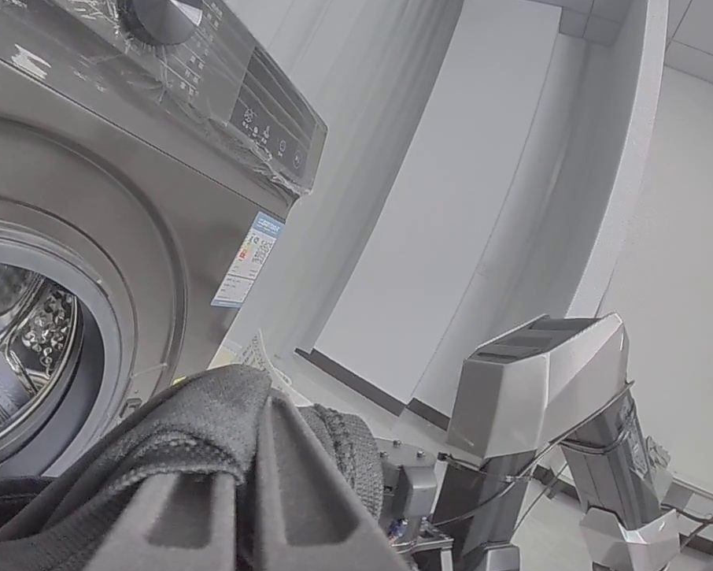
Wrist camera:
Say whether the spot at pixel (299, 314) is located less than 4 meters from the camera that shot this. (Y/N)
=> Y
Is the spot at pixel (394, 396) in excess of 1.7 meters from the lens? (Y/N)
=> Y
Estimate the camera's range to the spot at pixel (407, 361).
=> 2.61 meters or so.
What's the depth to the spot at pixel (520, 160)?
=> Looks like 2.61 meters.
